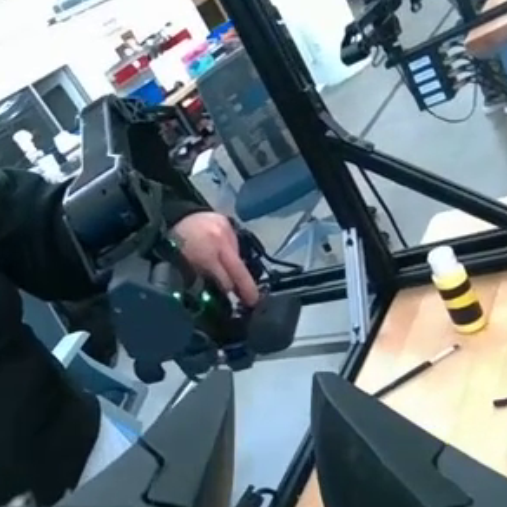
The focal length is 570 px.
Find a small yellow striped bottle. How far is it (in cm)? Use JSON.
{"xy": [448, 271], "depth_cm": 59.2}
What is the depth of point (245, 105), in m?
3.022
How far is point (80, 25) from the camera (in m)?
4.954
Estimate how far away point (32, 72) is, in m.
4.732
